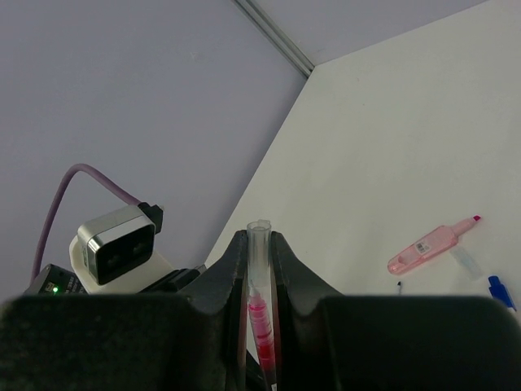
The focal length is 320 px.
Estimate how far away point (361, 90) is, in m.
0.66
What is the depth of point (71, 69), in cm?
60.9
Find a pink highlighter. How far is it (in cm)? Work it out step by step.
Pixel: (442, 238)
Endpoints: (389, 270), (479, 216)
Apparent size = sqrt((479 - 389)^2 + (270 - 216)^2) = 105 px
Real size: about 11.7 cm
Depth = focal length * real size / apparent size = 320 * 11.7 / 105 = 35.7 cm
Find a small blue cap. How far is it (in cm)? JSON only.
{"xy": [498, 289], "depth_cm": 29.9}
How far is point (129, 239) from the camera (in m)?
0.20
